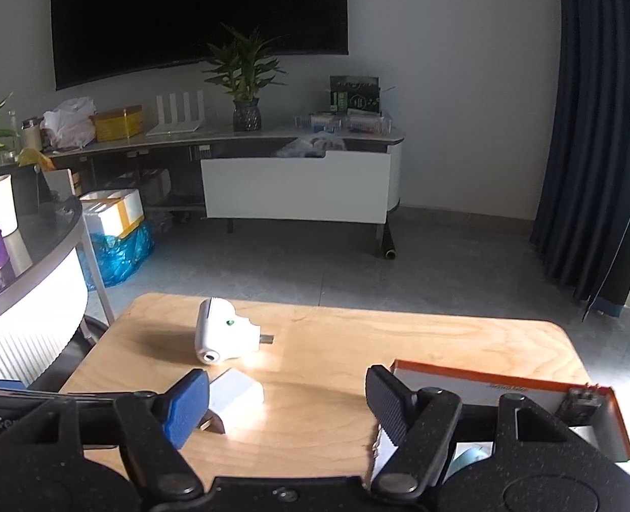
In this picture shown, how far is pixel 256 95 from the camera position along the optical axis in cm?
135.4

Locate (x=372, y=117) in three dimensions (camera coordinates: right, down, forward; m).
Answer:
(0.203, -0.482, 1.236)

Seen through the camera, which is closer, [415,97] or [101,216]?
[101,216]

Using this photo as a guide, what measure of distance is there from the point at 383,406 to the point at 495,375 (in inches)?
8.73

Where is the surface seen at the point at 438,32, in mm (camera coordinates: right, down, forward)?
(472, -843, 1183)

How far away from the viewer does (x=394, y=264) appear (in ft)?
4.158

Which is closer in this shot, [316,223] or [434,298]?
[434,298]

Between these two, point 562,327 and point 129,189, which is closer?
point 562,327

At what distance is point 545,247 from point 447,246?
42.0 centimetres

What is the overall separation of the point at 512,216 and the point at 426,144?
504 millimetres

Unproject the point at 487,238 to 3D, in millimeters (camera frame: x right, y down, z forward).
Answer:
(718, -84, 1460)

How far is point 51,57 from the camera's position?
124.1 centimetres

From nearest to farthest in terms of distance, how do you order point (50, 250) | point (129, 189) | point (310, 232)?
point (50, 250), point (129, 189), point (310, 232)

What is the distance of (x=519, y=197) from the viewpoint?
1438mm

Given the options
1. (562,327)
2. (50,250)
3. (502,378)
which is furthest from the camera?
(562,327)

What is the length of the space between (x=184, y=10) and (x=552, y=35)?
55.73 inches

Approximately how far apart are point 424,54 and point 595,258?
92.9 centimetres

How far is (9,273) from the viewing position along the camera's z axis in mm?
408

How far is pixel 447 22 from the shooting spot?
115.7 cm

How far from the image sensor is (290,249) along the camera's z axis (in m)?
1.343

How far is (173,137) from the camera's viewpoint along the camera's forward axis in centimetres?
122.6

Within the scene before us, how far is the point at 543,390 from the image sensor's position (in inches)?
10.36

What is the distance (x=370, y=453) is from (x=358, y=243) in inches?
45.26
